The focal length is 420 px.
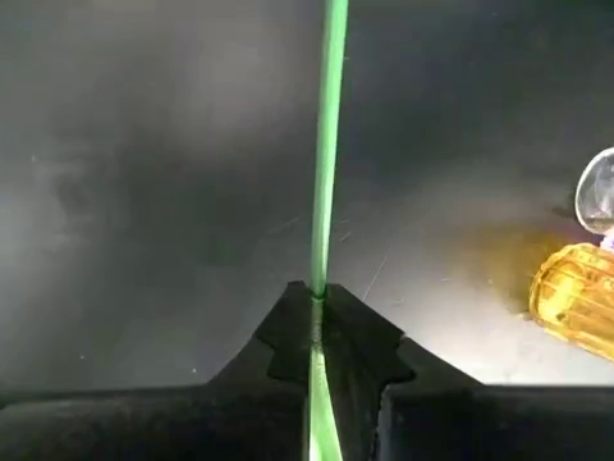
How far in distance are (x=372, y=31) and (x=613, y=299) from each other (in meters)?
0.211

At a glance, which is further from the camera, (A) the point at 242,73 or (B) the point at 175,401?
(A) the point at 242,73

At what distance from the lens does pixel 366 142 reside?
217 mm

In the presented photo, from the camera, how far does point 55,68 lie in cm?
16.0

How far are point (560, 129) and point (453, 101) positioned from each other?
0.083 m

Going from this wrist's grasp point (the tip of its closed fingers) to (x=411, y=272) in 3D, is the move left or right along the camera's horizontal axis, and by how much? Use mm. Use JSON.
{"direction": "right", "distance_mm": 56}

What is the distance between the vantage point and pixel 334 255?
22.7 centimetres

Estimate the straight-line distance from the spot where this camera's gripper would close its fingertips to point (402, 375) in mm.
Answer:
49

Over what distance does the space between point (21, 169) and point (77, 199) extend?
0.078 ft

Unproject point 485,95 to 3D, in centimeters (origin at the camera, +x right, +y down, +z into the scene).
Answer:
(9.9, -7.5, 23.6)

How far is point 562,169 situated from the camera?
0.271 meters

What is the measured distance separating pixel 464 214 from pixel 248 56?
153mm

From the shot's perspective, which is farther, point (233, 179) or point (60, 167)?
point (233, 179)

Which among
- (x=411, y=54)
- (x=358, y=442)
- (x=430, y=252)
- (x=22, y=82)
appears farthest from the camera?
(x=430, y=252)

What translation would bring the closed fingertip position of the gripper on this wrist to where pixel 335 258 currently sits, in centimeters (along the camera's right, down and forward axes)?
(1.1, -0.4, 11.8)

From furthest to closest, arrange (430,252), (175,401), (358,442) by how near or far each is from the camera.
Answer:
(430,252) → (358,442) → (175,401)

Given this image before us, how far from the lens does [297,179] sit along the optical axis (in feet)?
0.684

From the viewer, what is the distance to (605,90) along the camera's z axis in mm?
267

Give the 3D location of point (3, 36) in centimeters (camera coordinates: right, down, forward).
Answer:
(-11.6, -7.4, 15.1)

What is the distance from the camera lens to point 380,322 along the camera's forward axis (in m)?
0.082

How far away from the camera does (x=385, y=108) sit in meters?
0.216

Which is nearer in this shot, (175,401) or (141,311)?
(175,401)

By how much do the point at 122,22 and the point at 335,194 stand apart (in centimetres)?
12.3

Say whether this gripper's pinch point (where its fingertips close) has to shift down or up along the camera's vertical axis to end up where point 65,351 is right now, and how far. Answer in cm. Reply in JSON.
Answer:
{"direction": "down", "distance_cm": 3.8}

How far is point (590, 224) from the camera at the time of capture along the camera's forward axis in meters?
0.289

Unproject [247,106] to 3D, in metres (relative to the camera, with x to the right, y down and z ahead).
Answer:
(-0.028, -0.057, 0.191)

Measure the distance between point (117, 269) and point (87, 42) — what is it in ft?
0.318
